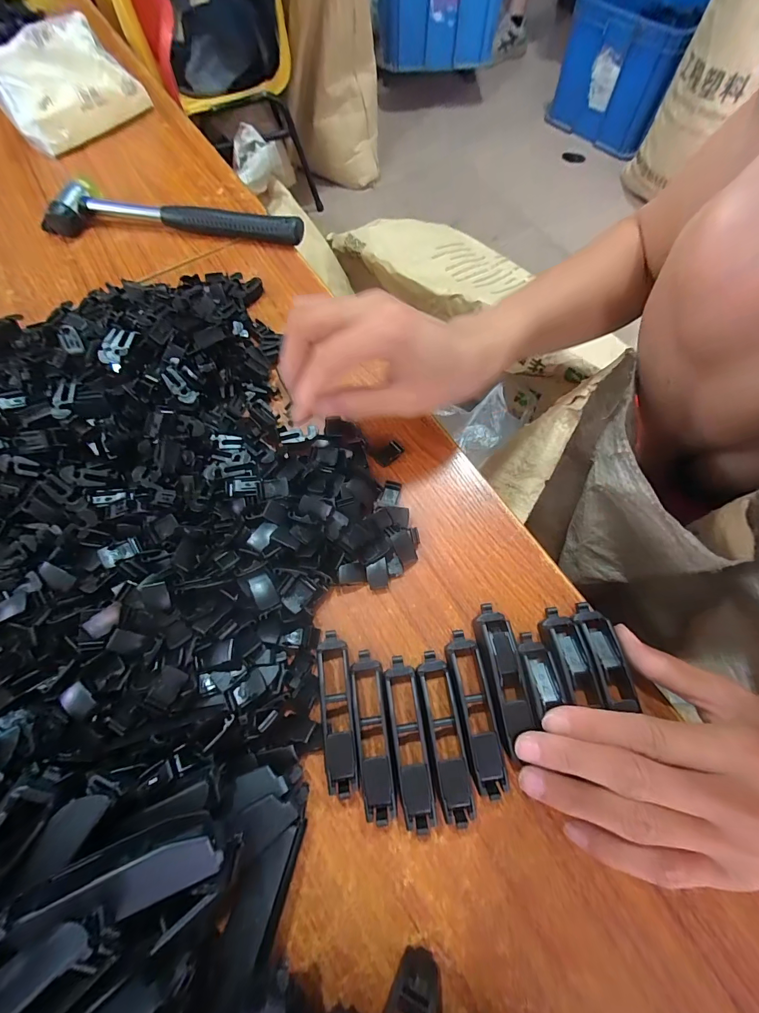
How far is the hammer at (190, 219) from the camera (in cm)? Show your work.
Opposite edges: (46, 210), (301, 220)
True size across the line of sight ≈ 24.3 cm
Size in pixels = √((301 - 46)² + (220 - 210)²) = 255 px
Focal length ≈ 380 px
Distance = focal length · true size / size in pixels = 380 · 24.3 / 255 = 36.2 cm
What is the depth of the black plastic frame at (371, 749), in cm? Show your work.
Opposite edges: (363, 651), (381, 825)
True size across the line of sight ≈ 9.1 cm
Size in pixels = √((381 - 363)² + (825 - 651)²) = 175 px
Distance = focal length · true size / size in pixels = 380 · 9.1 / 175 = 19.8 cm
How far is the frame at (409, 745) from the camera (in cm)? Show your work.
Opposite edges: (395, 658), (423, 833)
True size across the line of sight ≈ 9.2 cm
Size in pixels = √((423 - 395)² + (833 - 658)²) = 177 px
Distance = focal length · true size / size in pixels = 380 · 9.2 / 177 = 19.8 cm
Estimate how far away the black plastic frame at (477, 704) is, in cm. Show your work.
Opposite edges: (457, 631), (495, 798)
True size across the line of sight ≈ 9.0 cm
Size in pixels = √((495 - 457)² + (798 - 631)²) = 171 px
Distance = focal length · true size / size in pixels = 380 · 9.0 / 171 = 20.0 cm
